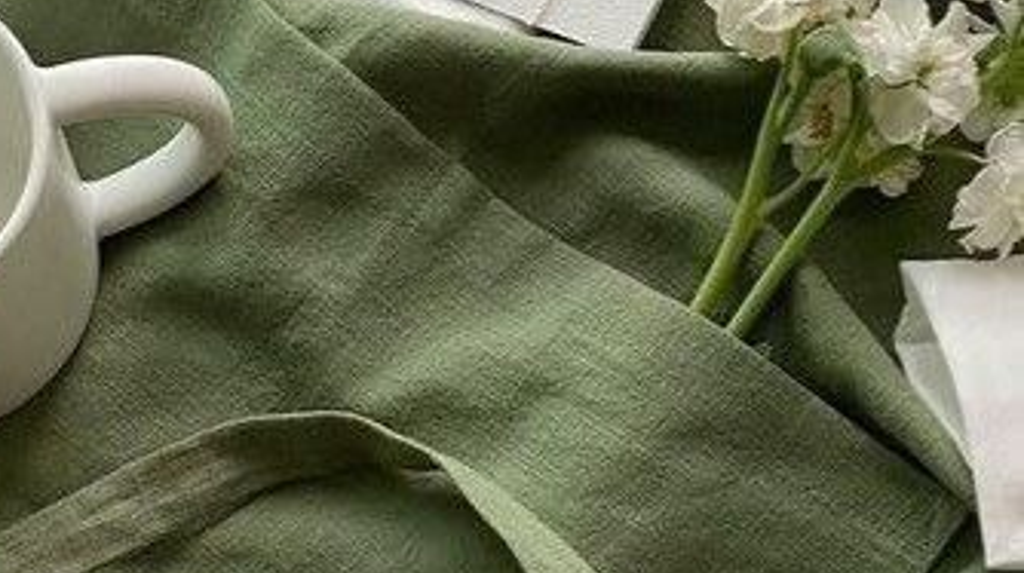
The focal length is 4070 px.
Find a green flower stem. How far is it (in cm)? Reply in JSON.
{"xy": [746, 197], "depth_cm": 111.0}
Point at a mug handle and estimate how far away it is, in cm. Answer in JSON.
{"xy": [145, 99], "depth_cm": 106.8}
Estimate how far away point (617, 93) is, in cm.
114.3
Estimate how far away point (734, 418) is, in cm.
109.3
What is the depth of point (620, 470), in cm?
108.6
